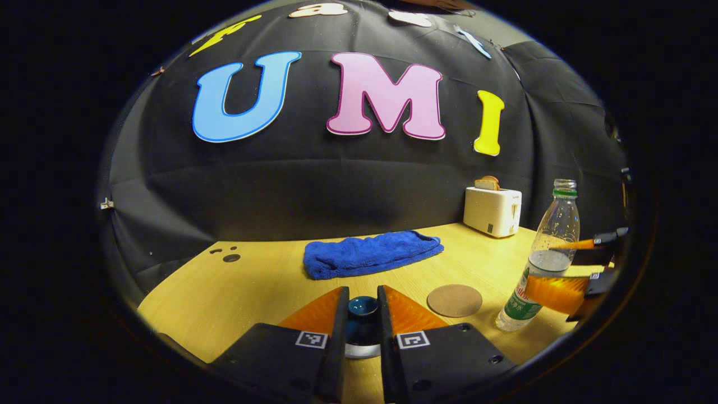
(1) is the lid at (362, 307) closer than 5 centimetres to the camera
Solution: Nope.
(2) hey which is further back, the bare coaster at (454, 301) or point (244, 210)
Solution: point (244, 210)
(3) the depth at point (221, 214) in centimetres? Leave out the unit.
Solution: 44.2
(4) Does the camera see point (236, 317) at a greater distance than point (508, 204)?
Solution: Nope.
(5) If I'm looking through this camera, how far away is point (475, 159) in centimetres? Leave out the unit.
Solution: 52.1
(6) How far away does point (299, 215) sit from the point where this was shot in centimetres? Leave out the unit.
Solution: 50.2
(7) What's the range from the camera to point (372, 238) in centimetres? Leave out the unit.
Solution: 51.4
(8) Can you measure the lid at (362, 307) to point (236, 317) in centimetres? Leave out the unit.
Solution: 25.6
